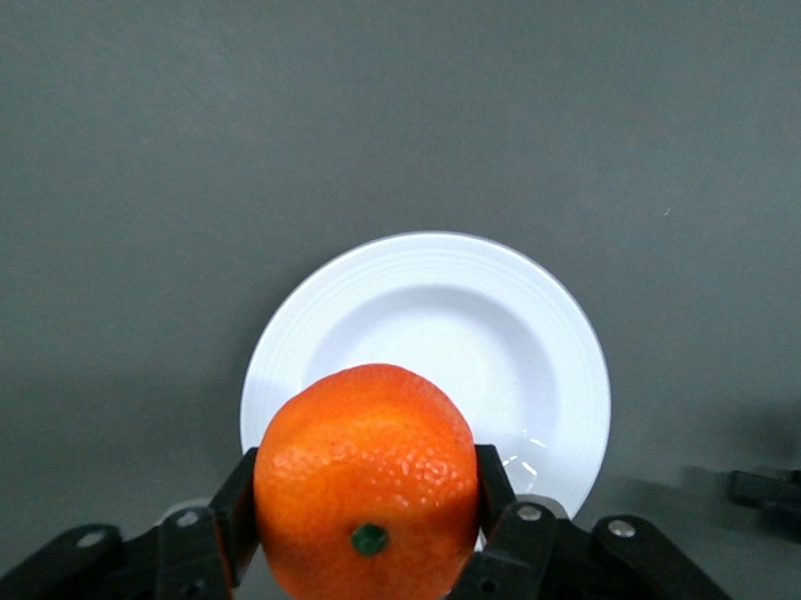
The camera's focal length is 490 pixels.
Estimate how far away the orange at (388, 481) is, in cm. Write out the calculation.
True size ≈ 6.0 cm
Edge pixels: (254, 481), (477, 481)
Size in pixels = 477 - 254 = 223 px
Distance = focal length * true size / size in pixels = 490 * 6.0 / 223 = 13.2 cm
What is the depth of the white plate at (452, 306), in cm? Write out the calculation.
True size ≈ 20.9 cm
Edge pixels: (268, 324), (608, 394)
Size in pixels = sqrt((608 - 268)^2 + (394 - 324)^2) = 347 px
Distance = focal length * true size / size in pixels = 490 * 20.9 / 347 = 29.5 cm
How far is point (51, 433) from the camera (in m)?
0.296
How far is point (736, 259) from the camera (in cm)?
33.1
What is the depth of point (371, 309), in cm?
28.7
